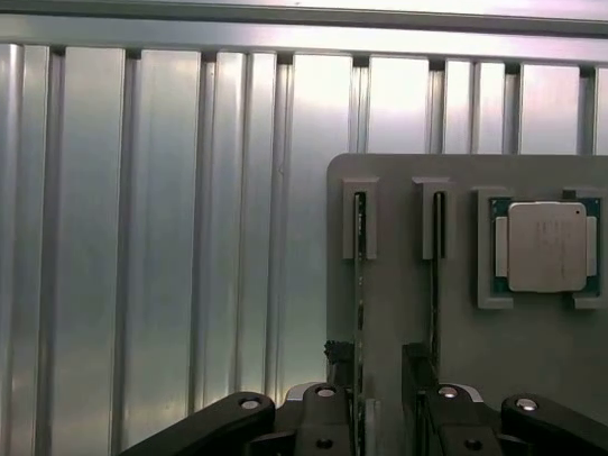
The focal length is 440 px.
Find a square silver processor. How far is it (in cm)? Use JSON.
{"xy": [545, 230], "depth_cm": 20.9}
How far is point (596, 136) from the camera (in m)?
0.231
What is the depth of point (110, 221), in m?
0.229
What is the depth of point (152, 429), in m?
0.229
